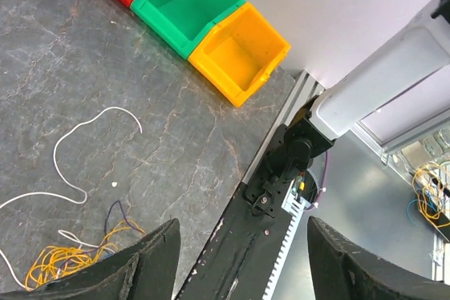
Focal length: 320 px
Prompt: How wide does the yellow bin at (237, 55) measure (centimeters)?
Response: about 12.3 centimeters

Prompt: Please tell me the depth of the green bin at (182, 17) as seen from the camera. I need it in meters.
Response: about 0.603 meters

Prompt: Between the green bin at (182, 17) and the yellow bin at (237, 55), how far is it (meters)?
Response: about 0.128 meters

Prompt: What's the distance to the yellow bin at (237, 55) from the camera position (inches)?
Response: about 25.5 inches

